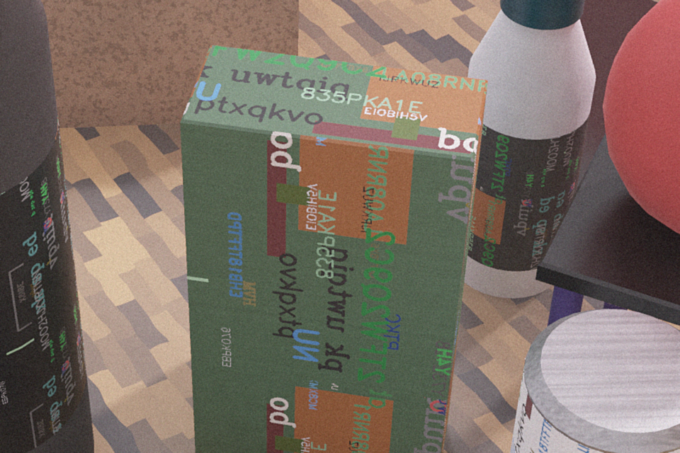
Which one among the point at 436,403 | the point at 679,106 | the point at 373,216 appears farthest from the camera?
the point at 436,403

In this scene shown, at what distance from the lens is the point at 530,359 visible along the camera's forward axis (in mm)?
434

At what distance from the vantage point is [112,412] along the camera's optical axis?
1.928 feet

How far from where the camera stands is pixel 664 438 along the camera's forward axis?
41.4cm

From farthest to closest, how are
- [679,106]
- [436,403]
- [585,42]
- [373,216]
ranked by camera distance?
[585,42]
[436,403]
[373,216]
[679,106]

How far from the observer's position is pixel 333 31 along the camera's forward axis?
0.77 meters

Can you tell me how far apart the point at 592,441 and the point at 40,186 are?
0.17m

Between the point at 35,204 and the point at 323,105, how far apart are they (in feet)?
0.29

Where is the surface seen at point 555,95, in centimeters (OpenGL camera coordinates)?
(7.8, 4.7, -57.3)

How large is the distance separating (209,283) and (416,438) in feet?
0.30

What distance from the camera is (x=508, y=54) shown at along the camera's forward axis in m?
0.57

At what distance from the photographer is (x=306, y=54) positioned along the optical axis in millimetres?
756

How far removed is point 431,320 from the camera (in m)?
0.50

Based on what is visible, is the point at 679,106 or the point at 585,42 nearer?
the point at 679,106

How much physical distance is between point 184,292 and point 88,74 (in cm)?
11.8

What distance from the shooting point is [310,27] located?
77.1 centimetres

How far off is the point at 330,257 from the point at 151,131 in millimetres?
241

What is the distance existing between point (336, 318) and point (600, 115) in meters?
0.25

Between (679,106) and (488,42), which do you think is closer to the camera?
(679,106)

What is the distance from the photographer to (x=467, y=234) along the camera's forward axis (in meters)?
0.50

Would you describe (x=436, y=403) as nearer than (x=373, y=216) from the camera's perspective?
No

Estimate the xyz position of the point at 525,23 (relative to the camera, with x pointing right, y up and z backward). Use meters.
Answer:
(0.065, 0.071, -0.561)

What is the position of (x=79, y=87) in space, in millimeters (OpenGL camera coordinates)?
(-114, 61, -695)
